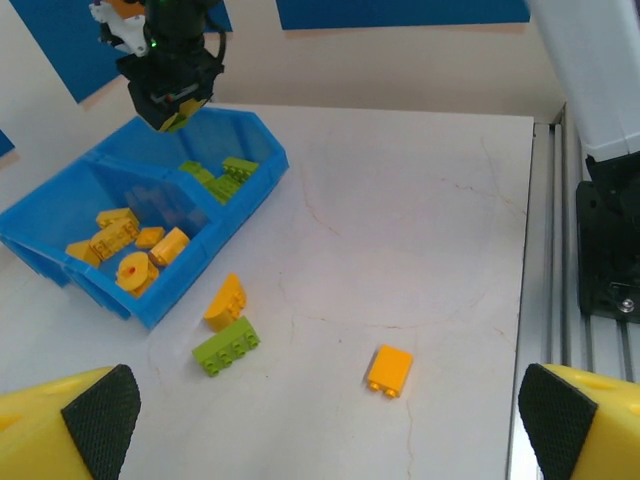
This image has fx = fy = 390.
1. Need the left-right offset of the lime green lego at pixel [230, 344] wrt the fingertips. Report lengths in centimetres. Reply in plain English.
The lateral move that lines the hand up with the lime green lego at pixel [230, 344] is 9.5 cm to the left.
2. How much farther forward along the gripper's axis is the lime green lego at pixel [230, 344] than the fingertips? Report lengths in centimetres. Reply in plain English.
Depth-wise, along the approach, the lime green lego at pixel [230, 344] lies in front of the fingers by 24.3 cm.
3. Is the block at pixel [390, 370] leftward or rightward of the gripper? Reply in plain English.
With the gripper as reference, the block at pixel [390, 370] sits to the right.
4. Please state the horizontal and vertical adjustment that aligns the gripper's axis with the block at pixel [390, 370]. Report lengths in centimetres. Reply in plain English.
The in-plane displacement from the gripper axis to the block at pixel [390, 370] amounts to 6.2 cm to the right and 19.6 cm down.
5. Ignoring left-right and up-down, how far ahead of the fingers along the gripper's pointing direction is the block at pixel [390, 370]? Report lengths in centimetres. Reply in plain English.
The approach-axis offset between the TCP and the block at pixel [390, 370] is 20.7 cm.
